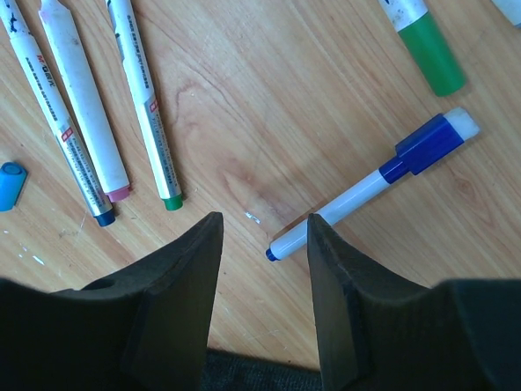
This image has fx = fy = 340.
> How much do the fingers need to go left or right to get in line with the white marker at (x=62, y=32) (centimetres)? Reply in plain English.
9.1cm to the left to line up with the white marker at (x=62, y=32).
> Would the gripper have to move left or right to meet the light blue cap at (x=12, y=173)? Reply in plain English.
From what I can see, left.
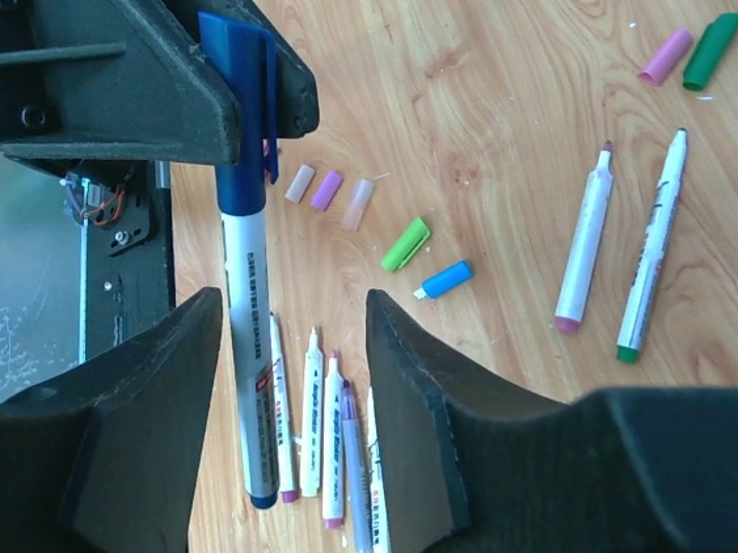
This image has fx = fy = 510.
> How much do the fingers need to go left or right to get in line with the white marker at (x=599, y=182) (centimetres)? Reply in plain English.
16.7cm to the right to line up with the white marker at (x=599, y=182).
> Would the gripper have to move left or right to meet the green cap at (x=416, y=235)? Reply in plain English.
From what I can see, right.
